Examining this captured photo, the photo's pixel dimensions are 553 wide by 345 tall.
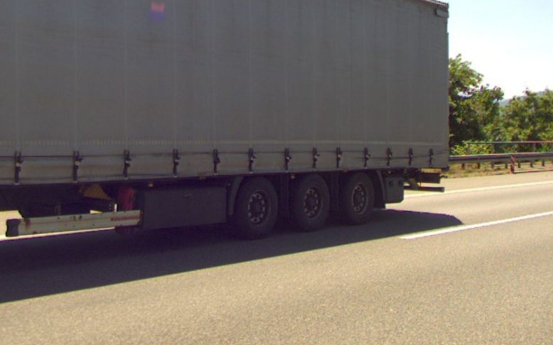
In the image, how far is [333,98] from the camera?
38.0ft

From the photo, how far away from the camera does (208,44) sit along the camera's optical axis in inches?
368

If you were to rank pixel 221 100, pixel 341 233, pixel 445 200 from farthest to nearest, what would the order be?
pixel 445 200 > pixel 341 233 > pixel 221 100

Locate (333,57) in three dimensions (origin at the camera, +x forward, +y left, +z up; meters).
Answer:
(11.57, -0.87, 1.77)

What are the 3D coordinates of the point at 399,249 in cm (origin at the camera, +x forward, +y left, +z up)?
(944, -150, -93)

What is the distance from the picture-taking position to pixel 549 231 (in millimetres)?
11475

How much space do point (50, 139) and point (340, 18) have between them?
19.3 ft

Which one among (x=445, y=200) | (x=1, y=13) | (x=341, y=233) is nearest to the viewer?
(x=1, y=13)

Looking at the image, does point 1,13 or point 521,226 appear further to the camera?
point 521,226

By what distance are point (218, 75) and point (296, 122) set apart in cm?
179

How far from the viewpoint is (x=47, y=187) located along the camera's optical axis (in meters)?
8.08

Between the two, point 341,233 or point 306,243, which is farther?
point 341,233

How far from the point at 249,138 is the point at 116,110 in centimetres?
239

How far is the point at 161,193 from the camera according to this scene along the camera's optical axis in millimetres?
8889

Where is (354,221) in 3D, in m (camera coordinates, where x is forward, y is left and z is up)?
(12.39, -1.24, -0.77)

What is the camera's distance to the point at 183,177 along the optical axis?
990cm

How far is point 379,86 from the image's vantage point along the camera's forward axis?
12650mm

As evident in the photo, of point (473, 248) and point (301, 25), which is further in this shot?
point (301, 25)

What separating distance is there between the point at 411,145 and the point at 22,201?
788 centimetres

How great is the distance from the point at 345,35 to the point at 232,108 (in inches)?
116

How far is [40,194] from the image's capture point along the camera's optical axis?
26.5 ft

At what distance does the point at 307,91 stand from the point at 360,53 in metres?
1.58

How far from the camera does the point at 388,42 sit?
503 inches
